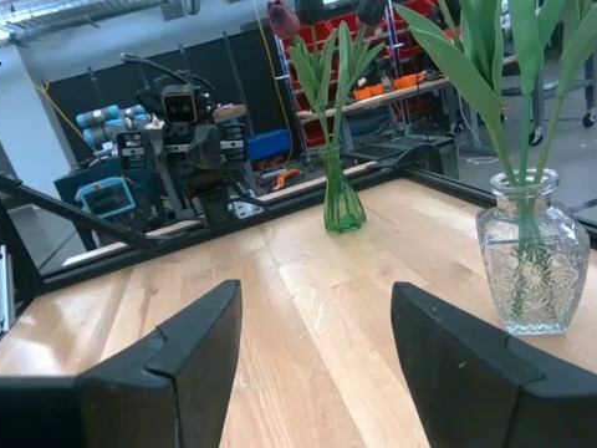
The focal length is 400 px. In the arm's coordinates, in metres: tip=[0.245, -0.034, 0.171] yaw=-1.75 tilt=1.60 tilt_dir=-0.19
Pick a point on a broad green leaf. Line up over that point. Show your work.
Broad green leaf: at (526, 47)
Going straight down, the gripper lands: below the picture
Offset right in the picture ≈ 0.176 m
Offset up in the picture ≈ 0.203 m
Picture right, in the arm's axes = (cos(yaw), sin(yaw)) = (cos(-1.75), sin(-1.75)) = (-0.178, -0.984)
Picture up, in the arm's axes = (-sin(yaw), cos(yaw)) = (0.984, -0.178)
Move = offset right × picture right + offset up × picture up = 0.176 × (-0.178, -0.984) + 0.203 × (0.984, -0.178) = (0.168, -0.209) m
New position = tip + move = (0.245, -0.034) + (0.168, -0.209) = (0.413, -0.243) m
Length of the move = √(0.168² + (-0.209)²) = 0.268 m
Lined up to begin with (within 0.02 m)? 0.268 ≥ 0.02, so no
